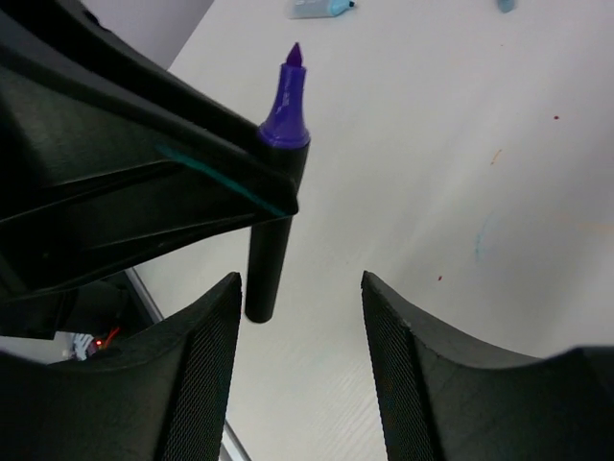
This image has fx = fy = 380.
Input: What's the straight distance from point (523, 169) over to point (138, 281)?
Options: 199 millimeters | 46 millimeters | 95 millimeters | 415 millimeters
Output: 415 millimeters
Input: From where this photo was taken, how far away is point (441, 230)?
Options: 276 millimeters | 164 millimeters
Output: 276 millimeters
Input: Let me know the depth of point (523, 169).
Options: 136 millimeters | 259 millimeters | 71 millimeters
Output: 259 millimeters
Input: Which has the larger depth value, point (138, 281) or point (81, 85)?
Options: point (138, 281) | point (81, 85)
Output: point (138, 281)
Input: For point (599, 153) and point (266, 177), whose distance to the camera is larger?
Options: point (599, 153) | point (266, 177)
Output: point (599, 153)
